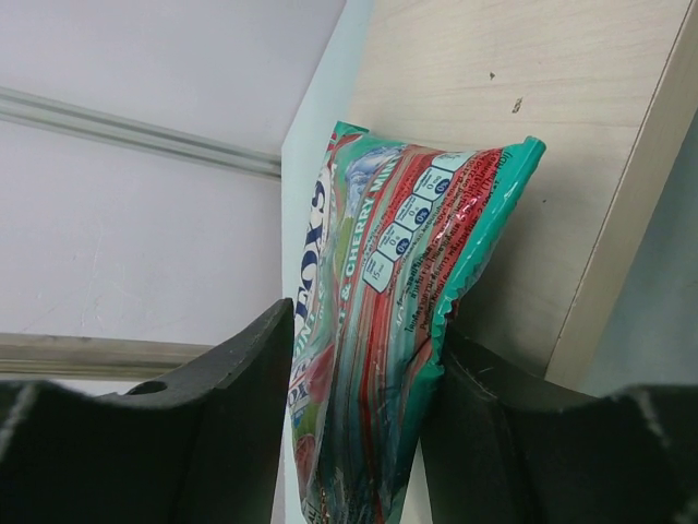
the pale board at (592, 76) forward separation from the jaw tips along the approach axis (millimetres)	25
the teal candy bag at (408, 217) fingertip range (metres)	0.051
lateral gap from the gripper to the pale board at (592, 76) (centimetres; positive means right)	6.3
